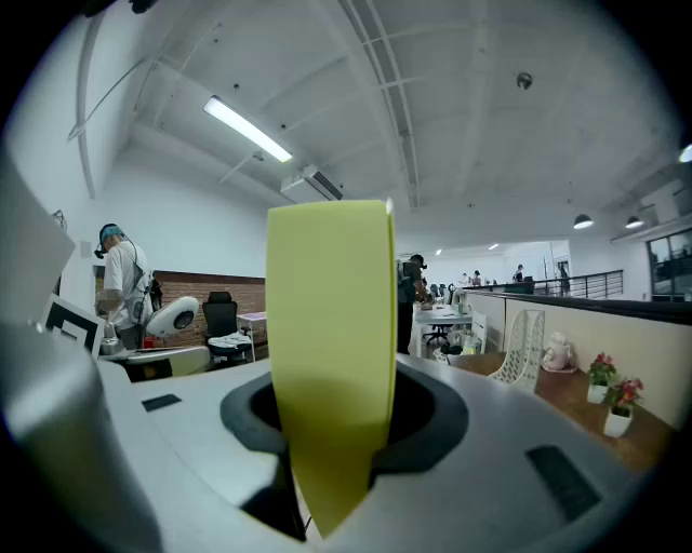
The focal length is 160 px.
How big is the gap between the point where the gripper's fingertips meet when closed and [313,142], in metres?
2.926

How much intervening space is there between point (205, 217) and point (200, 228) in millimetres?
210

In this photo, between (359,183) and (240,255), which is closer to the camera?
(240,255)

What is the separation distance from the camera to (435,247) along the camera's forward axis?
4.305m

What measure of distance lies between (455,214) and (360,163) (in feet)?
10.119

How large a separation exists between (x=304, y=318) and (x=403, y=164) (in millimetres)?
3346

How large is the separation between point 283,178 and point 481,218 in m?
4.990

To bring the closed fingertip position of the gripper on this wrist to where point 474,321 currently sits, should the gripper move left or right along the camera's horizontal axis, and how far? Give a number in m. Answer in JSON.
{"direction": "right", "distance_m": 1.325}

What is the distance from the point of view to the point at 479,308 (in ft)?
5.366

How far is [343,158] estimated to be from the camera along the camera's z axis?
2514 mm

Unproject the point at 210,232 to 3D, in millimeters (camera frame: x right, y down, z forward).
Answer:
(-2244, -648, 2189)

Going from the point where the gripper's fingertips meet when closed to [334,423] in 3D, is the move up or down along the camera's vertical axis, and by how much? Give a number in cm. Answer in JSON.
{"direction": "down", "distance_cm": 2.5}

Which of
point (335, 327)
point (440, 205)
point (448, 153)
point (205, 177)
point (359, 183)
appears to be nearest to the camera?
point (335, 327)

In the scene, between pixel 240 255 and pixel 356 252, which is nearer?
pixel 356 252

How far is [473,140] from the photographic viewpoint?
1.904m

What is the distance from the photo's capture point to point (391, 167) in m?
2.788

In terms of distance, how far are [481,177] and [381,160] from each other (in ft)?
8.160

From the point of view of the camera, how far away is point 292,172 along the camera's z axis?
8.414ft

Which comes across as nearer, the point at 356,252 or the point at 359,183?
the point at 356,252

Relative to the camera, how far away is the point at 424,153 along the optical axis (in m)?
2.430

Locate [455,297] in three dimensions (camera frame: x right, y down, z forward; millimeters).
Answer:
(1965, 461, 2614)

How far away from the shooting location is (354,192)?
11.748 feet

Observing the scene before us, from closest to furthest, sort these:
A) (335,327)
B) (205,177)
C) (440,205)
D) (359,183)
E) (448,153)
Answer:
(335,327), (205,177), (448,153), (359,183), (440,205)

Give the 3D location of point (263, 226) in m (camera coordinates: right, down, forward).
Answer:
(-1.789, -0.984, 3.213)

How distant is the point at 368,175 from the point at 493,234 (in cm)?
379.8

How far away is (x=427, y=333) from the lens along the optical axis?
3.033 meters

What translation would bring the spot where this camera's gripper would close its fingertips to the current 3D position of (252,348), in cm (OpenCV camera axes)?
(-134.6, 104.3, 192.3)
